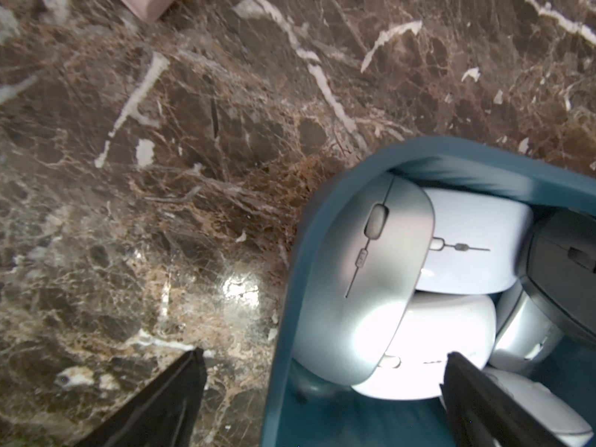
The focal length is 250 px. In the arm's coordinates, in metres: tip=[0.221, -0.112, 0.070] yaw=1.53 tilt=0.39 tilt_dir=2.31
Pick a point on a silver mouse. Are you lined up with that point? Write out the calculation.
Silver mouse: pixel (378, 238)
Going straight down, the gripper lands at: (294, 292)
Offset right in the picture ≈ 0.033 m
Offset up in the picture ≈ 0.038 m
Picture right, in the arm's axes = (cos(yaw), sin(yaw)) = (cos(1.53), sin(1.53)) = (0.041, 0.999)
Picture up, in the arm's axes = (-sin(yaw), cos(yaw)) = (-0.999, 0.041)
Move = offset right * picture right + offset up * picture up = 0.033 * (0.041, 0.999) + 0.038 * (-0.999, 0.041) = (-0.037, 0.035) m
Target = tip + move = (0.221, -0.112) + (-0.037, 0.035) = (0.184, -0.077) m
Length of the move = sqrt((-0.037)^2 + 0.035^2) = 0.051 m
Lined up (within 0.02 m)? 0.051 >= 0.02, so no
